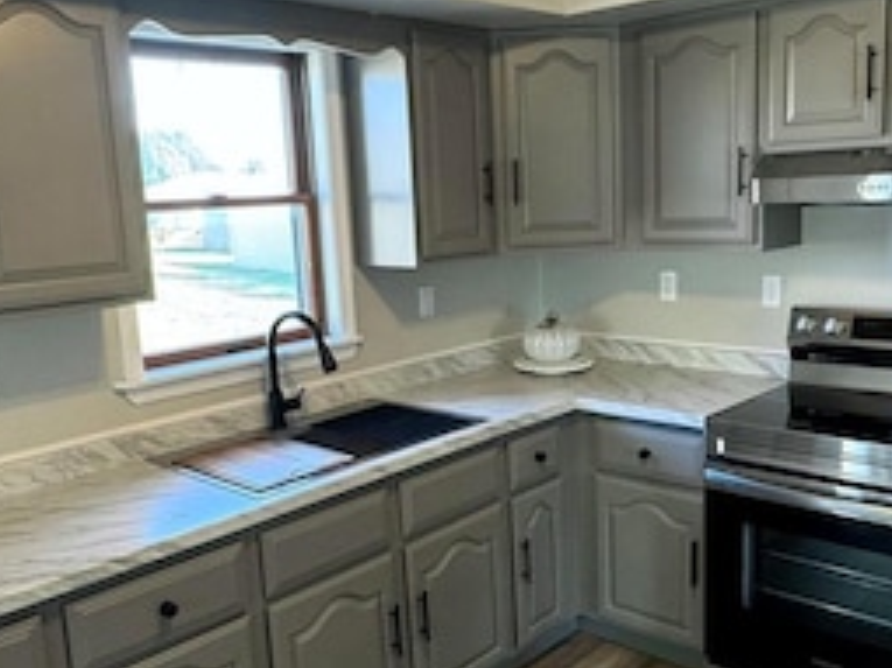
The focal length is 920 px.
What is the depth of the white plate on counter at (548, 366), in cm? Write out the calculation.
Edges: (513, 366), (593, 366)
Real size ≈ 29.0 cm
Apparent size = 593 - 513 = 80 px
Depth = focal length * real size / apparent size = 920 * 29.0 / 80 = 333.5 cm
